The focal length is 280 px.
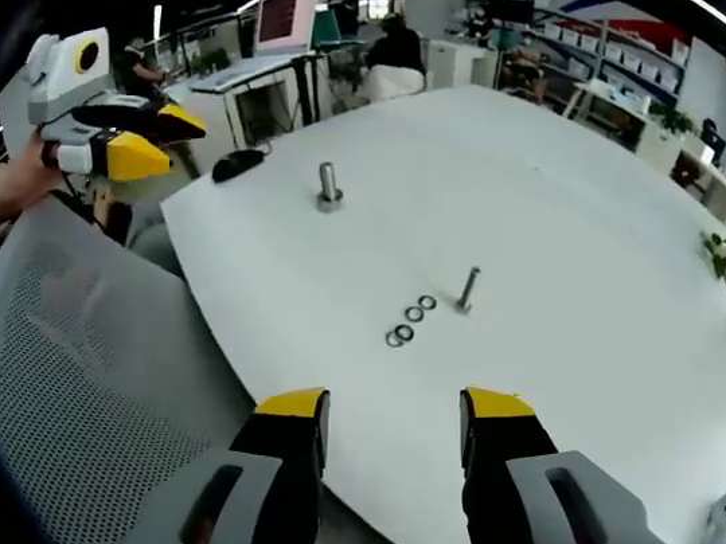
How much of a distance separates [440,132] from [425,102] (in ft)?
0.817

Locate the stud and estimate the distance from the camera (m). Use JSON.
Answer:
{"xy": [468, 289], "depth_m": 0.249}

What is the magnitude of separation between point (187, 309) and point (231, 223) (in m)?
0.151

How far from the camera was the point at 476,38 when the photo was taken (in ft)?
9.690

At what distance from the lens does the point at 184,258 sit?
0.351m

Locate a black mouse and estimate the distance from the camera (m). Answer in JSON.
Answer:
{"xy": [239, 163], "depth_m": 0.483}

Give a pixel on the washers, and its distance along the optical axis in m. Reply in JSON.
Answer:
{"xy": [413, 316], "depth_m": 0.274}

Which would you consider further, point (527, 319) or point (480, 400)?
point (527, 319)

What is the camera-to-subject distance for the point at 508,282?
0.290m

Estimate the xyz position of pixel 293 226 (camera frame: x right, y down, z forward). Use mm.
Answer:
(-94, -61, 373)

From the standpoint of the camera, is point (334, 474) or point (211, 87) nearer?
point (334, 474)

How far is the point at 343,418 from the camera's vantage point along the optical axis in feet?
0.700

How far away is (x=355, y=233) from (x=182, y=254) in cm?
25.8

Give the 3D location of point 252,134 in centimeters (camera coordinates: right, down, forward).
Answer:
(-91.4, -109.6, 199.1)

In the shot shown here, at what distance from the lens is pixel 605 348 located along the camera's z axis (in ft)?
0.722

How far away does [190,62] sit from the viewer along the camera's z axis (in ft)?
8.328

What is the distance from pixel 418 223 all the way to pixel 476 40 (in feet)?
15.119

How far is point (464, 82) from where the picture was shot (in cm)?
280.4

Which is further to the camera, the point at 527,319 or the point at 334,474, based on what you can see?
the point at 527,319

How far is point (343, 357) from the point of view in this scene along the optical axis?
0.250 m
